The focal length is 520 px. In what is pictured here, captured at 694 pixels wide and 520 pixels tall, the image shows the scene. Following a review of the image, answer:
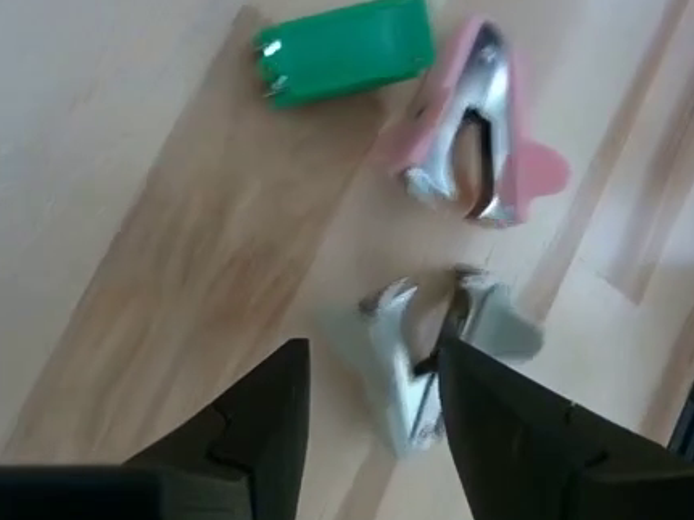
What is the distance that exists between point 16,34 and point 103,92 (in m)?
0.019

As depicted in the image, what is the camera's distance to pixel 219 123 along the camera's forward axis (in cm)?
12.3

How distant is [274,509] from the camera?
0.070 meters

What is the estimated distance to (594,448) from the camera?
6.3 centimetres

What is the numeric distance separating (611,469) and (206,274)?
0.312 feet

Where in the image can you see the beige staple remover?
(432, 348)

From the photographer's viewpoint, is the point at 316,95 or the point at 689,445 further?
the point at 689,445

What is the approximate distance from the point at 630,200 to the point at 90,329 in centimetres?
18.4

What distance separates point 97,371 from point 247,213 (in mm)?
51

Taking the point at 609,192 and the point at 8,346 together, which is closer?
the point at 8,346

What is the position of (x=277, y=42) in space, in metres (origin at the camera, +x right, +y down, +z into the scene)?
(-0.015, -0.047, 0.114)

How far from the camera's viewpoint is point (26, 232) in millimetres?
107

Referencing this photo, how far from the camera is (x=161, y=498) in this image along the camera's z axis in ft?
0.113

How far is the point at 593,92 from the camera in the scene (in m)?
0.178

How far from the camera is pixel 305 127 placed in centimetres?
13.3

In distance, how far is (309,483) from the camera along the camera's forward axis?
0.147m

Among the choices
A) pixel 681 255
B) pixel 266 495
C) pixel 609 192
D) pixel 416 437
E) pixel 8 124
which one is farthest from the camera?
pixel 681 255

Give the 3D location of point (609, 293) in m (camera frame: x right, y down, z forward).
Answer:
(0.097, 0.013, 0.195)
